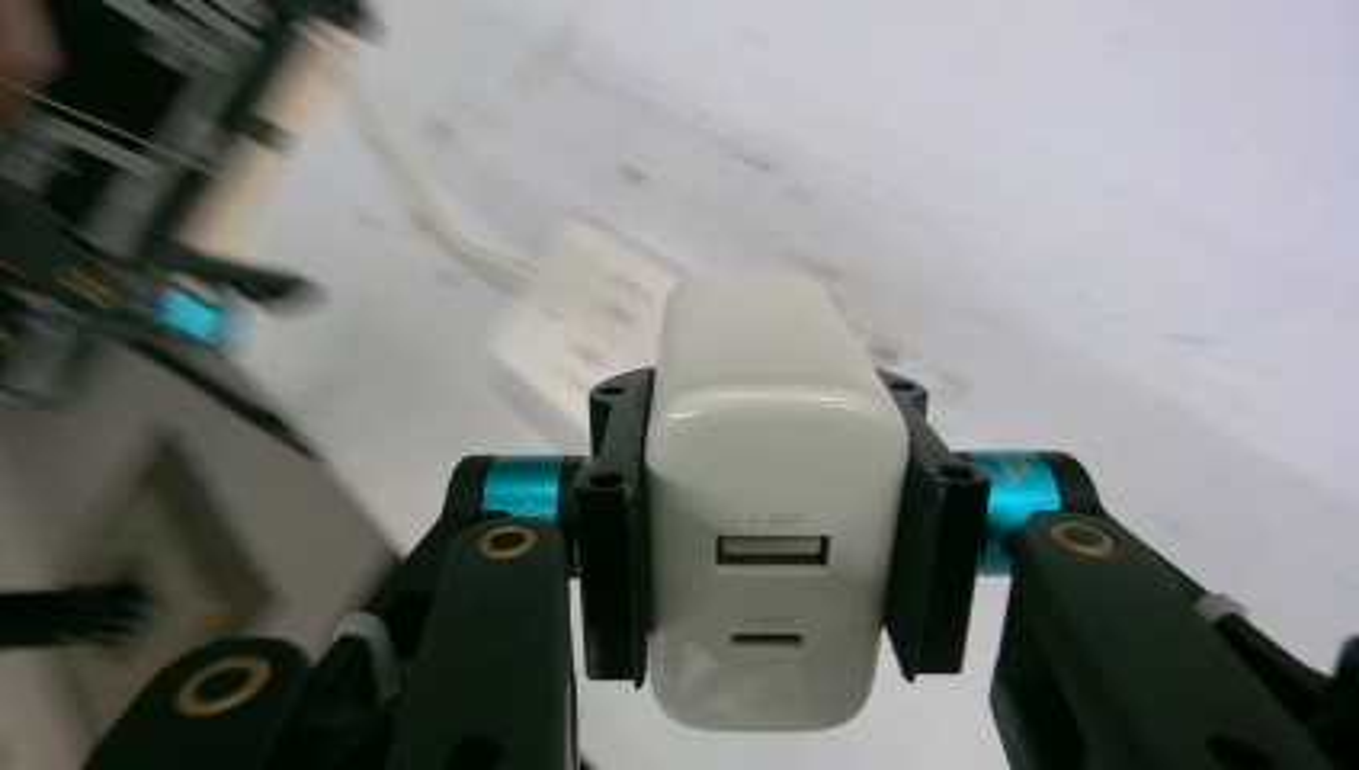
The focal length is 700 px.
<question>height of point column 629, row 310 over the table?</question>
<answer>1.3 inches.</answer>
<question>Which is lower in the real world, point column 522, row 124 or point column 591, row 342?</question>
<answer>Point column 522, row 124.</answer>
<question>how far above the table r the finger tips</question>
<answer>8.4 inches.</answer>
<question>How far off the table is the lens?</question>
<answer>12.5 inches.</answer>
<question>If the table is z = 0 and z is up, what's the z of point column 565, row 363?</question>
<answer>1.2 inches.</answer>
